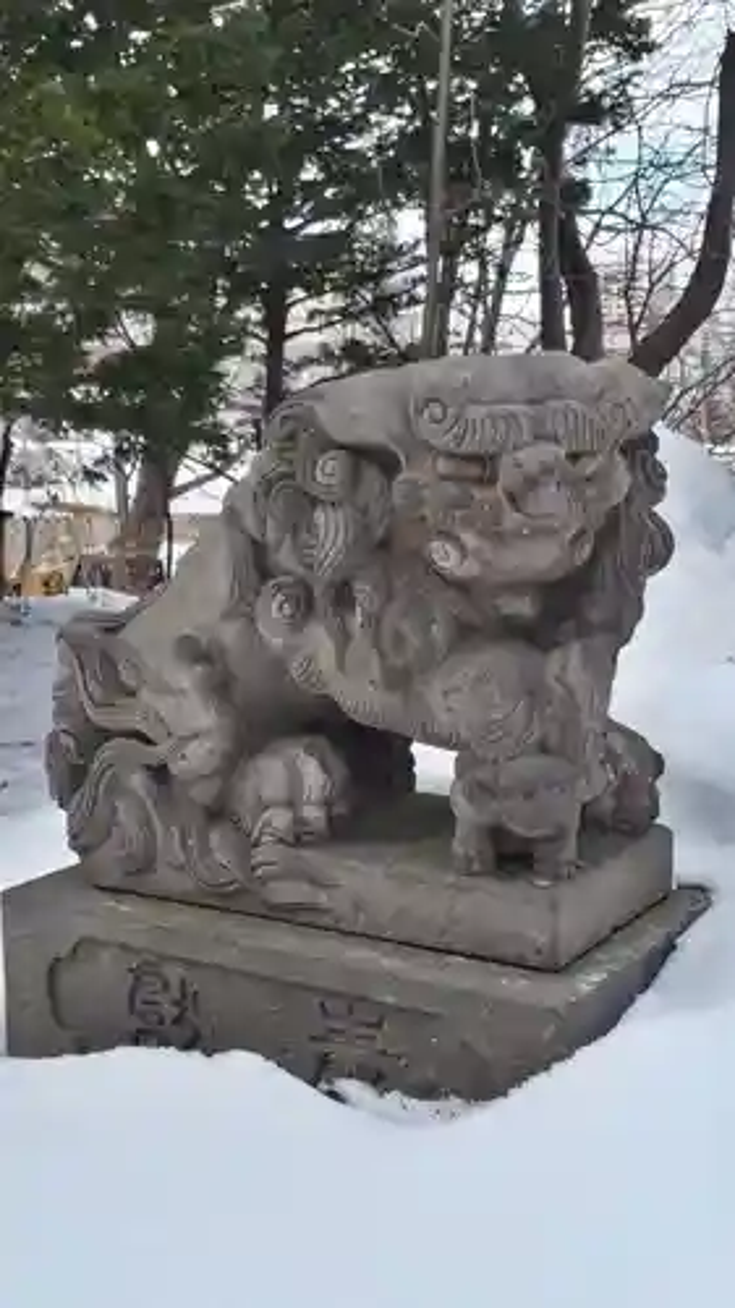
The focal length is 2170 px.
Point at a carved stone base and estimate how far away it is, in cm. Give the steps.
Position in the image: (438, 895)
Opposite edges: (92, 880), (663, 895)
Span in pixels = √((663 − 92)² + (895 − 880)²) = 571 px
Actual span ≈ 81.9 cm
Depth = focal length × actual span ÷ span in pixels = 2170 × 81.9 ÷ 571 = 311.2 cm
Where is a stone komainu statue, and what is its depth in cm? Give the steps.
Position in the image: (383, 631)
Opposite edges: (69, 830), (655, 459)
Span in pixels = √((655 − 69)² + (830 − 459)²) = 694 px
Actual span ≈ 98.1 cm
Depth = focal length × actual span ÷ span in pixels = 2170 × 98.1 ÷ 694 = 306.7 cm
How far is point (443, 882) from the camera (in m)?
3.071
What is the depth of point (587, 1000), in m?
2.966
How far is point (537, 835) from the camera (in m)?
3.046
